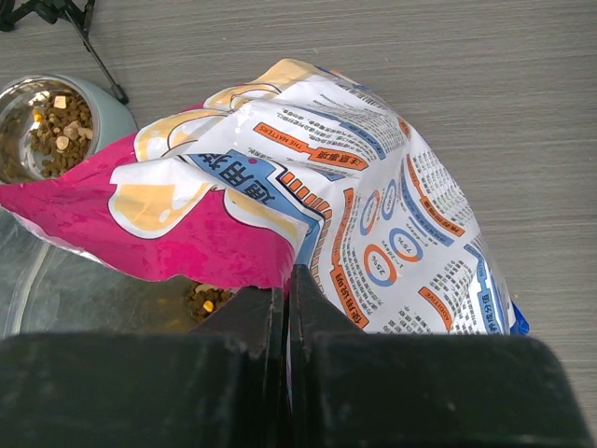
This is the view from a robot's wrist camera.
How far apart are the point at (377, 77) and the point at (331, 330) in real space, point to point? Report lengths in centimeters. Answer in a sentence.
Going straight from the point at (377, 77) to the point at (331, 330) covers 42.5 cm.
Which is nearest the camera out of the point at (331, 330) and the point at (593, 357)? Answer in a sentence.
Comparing the point at (331, 330) with the point at (593, 357), the nearer to the camera is the point at (331, 330).
Looking at this photo, what's the depth of the point at (95, 147)? Report lengths in centimeters. Answer in a sentence.
The depth of the point at (95, 147) is 40.7 cm.
